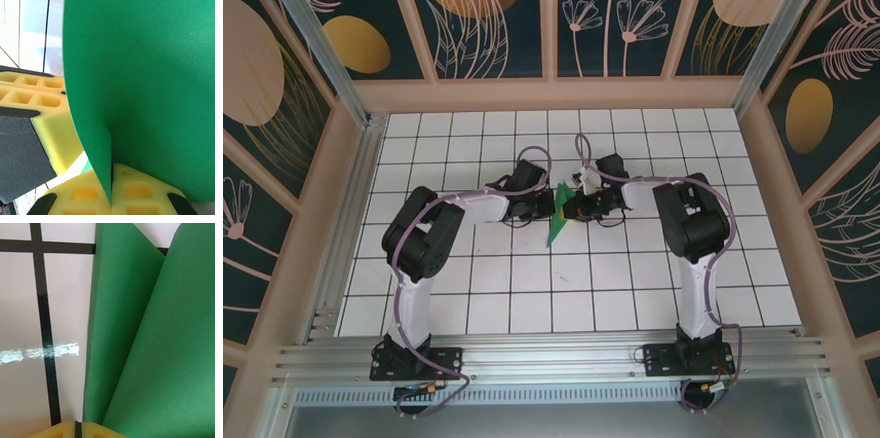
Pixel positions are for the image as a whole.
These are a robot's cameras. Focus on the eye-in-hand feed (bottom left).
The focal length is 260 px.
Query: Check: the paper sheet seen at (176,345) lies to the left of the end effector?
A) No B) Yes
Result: A) No
